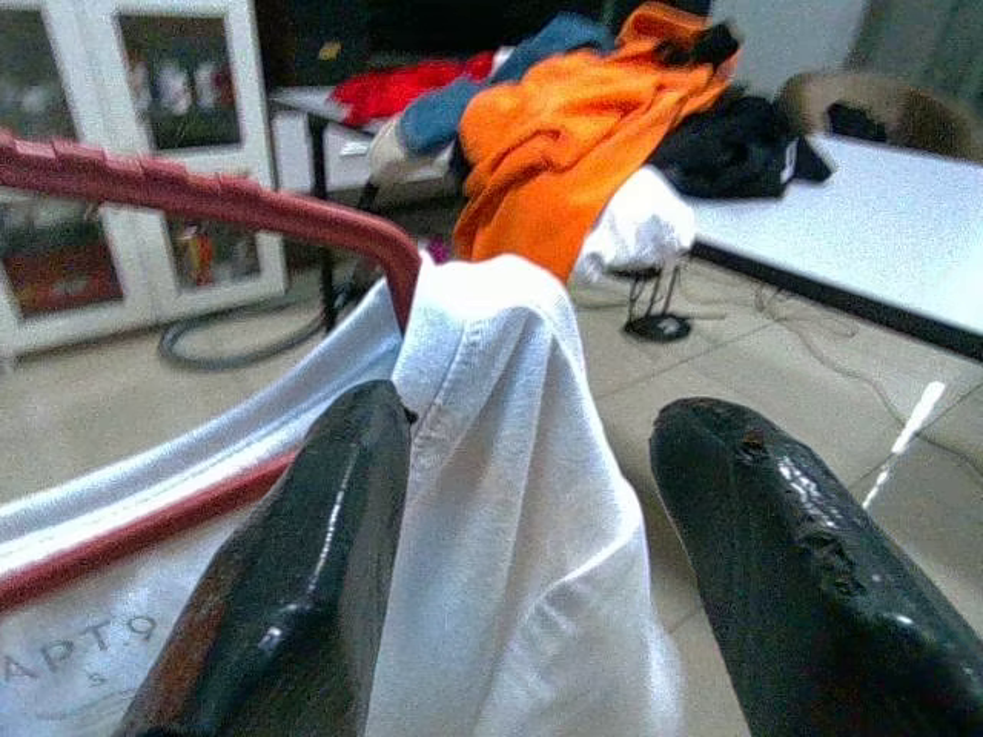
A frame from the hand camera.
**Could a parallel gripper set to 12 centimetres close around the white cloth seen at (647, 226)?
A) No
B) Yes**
B

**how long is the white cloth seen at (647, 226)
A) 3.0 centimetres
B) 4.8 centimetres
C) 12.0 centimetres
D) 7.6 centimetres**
C

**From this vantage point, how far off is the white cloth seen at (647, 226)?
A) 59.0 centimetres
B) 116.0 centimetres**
A

